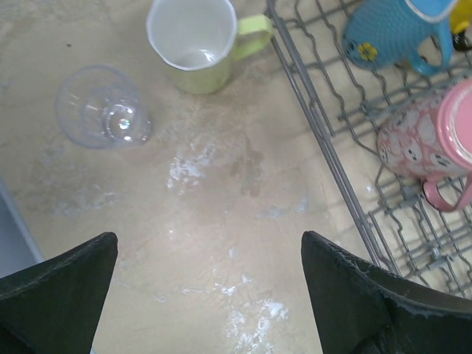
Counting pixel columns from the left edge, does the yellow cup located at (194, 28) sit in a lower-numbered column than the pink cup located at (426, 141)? Yes.
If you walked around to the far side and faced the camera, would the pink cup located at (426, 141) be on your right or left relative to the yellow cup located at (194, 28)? Left.
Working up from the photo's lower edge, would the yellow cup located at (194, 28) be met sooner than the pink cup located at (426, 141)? No.
